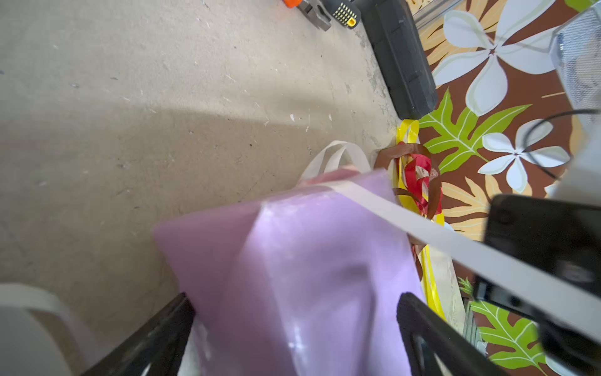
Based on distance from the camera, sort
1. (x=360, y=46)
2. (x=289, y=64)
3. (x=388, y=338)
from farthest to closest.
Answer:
(x=360, y=46)
(x=289, y=64)
(x=388, y=338)

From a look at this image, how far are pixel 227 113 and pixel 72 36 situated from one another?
0.272 feet

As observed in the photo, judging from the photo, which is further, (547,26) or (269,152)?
(547,26)

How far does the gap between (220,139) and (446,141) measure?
25.14 inches

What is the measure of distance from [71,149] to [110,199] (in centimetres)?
2.6

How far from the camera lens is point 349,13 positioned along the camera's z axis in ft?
1.067

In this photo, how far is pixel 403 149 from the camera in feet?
1.298

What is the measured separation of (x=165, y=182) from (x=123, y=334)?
0.071m

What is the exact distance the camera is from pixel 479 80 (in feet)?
1.699

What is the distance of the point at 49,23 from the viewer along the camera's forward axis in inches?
3.99

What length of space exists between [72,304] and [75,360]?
0.021 metres

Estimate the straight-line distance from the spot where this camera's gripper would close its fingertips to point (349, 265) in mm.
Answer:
28

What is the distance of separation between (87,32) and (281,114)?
13.3 centimetres

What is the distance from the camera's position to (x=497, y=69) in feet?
1.621

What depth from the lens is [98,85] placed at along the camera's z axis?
0.110 meters

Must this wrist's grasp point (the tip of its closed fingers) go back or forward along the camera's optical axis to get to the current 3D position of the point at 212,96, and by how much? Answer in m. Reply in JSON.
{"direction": "forward", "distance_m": 0.060}

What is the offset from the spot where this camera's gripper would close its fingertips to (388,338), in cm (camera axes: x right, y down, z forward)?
(4.5, 2.1, 1.1)

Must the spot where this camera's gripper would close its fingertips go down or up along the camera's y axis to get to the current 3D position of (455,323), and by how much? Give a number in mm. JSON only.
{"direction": "down", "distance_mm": 239}

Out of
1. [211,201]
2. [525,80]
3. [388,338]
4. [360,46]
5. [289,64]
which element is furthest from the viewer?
[525,80]

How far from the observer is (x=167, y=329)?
0.251ft

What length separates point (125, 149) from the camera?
0.112 metres

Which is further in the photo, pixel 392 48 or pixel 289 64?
pixel 392 48

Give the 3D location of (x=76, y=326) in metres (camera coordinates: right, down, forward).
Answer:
(-0.094, 0.055, 0.088)

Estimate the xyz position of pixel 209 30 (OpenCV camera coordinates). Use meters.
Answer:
(-0.070, -0.114, 0.165)

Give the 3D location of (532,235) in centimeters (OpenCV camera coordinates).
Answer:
(11.8, 2.3, 10.6)

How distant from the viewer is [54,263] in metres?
0.088

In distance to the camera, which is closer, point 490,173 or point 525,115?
point 525,115
